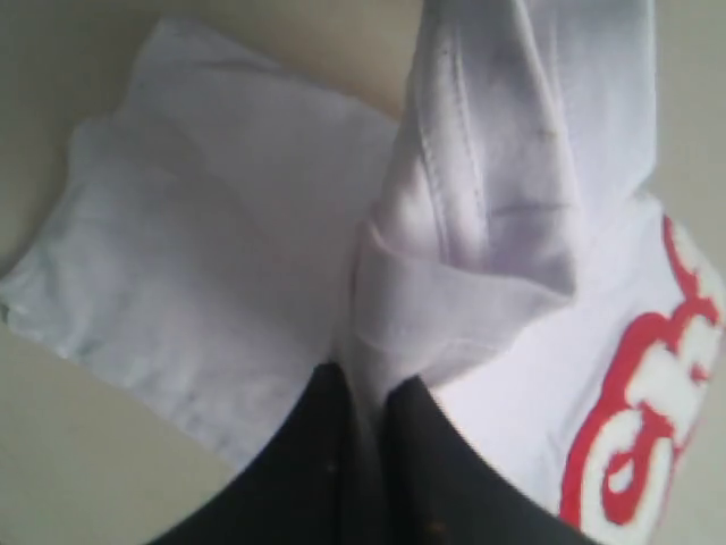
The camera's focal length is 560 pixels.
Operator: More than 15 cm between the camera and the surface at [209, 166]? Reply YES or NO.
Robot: YES.
